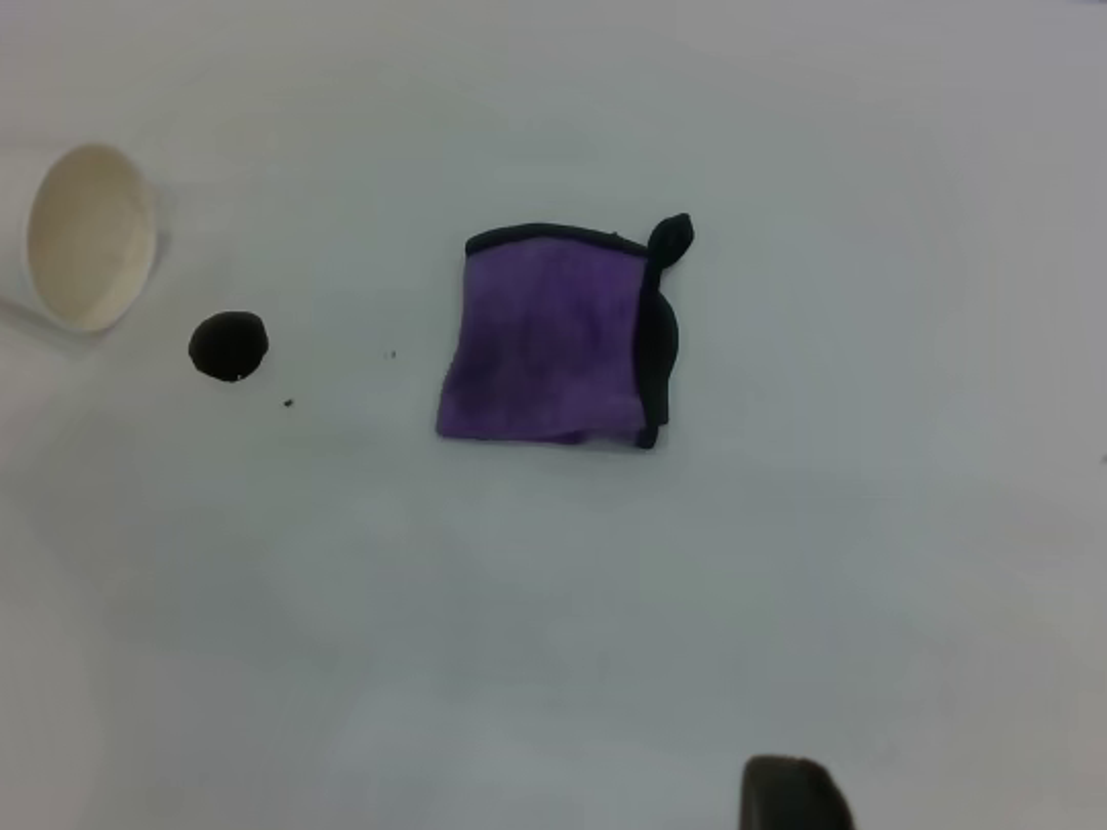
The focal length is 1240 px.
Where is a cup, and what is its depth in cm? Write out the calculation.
Position in the image: (50, 234)
Opposite edges: (8, 151), (18, 305)
Apparent size = sqrt((18 - 8)**2 + (305 - 151)**2) = 154 px
Actual size ~ 6.9 cm
Distance from the camera = focal length * actual size / apparent size = 1240 * 6.9 / 154 = 55.6 cm
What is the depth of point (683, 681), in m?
0.508
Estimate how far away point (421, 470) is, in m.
0.567
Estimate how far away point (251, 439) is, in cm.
58.1
